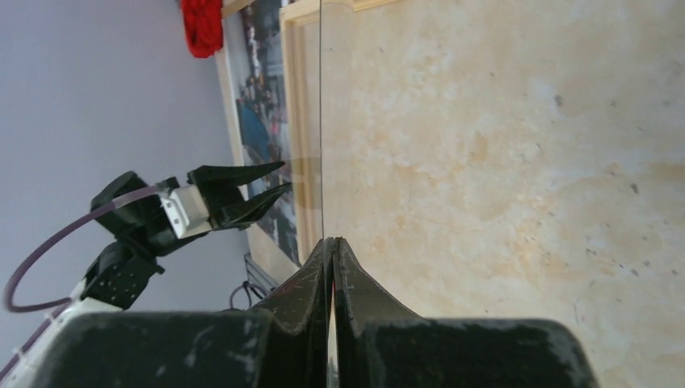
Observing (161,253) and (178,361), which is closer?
(178,361)

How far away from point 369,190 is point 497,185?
14.8 cm

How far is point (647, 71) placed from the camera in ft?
0.498

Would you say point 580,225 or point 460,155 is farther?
point 460,155

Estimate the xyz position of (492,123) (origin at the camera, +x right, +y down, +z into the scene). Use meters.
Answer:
(0.095, -0.047, 0.222)

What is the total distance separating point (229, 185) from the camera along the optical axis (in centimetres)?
46.1

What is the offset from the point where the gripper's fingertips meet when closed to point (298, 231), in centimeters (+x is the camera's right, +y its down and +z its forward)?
(-5.9, 2.9, 34.5)

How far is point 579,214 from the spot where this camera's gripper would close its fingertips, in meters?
0.139

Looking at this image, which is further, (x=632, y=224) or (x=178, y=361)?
(x=632, y=224)

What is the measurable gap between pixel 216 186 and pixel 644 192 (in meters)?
0.413

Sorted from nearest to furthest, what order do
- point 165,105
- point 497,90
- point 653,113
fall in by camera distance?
point 653,113
point 497,90
point 165,105

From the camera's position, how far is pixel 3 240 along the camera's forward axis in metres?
0.665

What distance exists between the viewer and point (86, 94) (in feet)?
2.296

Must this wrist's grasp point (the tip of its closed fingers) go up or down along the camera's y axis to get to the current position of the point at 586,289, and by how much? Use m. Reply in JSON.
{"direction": "down", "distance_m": 0.032}

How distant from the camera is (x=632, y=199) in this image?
0.166m

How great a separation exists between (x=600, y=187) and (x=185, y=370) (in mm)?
208

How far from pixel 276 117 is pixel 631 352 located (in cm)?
46.4

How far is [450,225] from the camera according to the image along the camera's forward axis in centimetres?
27.2

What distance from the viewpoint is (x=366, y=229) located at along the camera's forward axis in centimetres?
37.7

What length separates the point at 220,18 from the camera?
646 mm

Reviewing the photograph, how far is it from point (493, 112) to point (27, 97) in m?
0.831

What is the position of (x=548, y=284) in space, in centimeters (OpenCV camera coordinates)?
(12.6, 5.4, 21.2)

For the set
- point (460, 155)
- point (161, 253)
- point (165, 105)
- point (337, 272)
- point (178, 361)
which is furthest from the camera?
point (165, 105)

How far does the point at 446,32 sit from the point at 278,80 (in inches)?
11.75

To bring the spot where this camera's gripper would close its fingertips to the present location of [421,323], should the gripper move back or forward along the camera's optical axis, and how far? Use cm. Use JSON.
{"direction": "back", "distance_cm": 11.6}

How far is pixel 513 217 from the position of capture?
8.77 inches

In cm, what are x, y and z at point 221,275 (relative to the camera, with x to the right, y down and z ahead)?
(-31.1, 20.3, 89.6)
